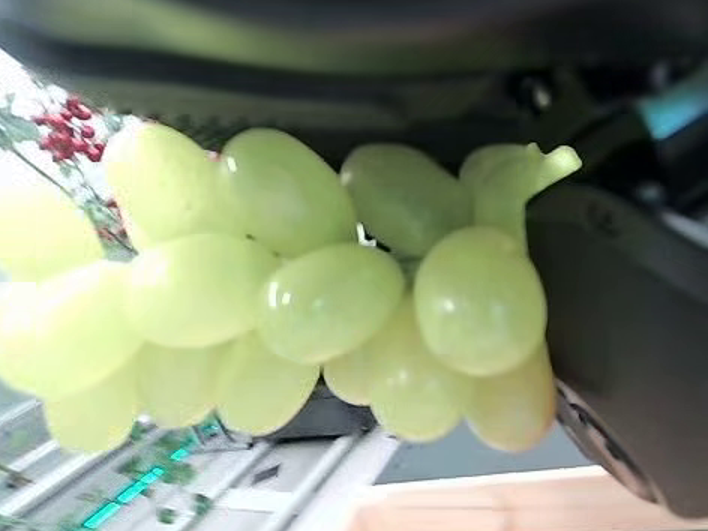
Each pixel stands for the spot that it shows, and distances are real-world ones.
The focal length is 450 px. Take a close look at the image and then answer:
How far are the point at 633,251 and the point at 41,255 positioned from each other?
0.096m

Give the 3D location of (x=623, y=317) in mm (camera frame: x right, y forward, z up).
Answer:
(36, 61, -7)

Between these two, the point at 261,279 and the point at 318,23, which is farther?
the point at 261,279

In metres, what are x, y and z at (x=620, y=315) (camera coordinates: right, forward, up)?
(0.035, 0.061, -0.007)

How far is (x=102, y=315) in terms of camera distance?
7.0cm

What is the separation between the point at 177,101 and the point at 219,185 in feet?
0.046

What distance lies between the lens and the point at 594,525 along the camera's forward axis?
14.20 inches

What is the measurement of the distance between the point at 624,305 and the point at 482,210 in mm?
27

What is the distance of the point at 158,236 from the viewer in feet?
0.245

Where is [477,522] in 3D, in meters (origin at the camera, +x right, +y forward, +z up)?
(0.113, 0.403, -0.236)

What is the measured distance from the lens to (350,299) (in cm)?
6.8

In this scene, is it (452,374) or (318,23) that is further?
(452,374)

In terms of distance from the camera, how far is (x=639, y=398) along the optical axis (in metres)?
0.064

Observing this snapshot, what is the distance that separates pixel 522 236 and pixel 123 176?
0.066m

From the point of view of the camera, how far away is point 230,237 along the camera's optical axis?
0.073 metres

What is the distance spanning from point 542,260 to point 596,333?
0.042ft

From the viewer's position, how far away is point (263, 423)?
0.270ft

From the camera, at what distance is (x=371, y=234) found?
0.263 feet

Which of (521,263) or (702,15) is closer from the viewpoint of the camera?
(702,15)

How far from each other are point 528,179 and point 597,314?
0.076ft

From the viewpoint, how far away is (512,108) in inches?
2.58
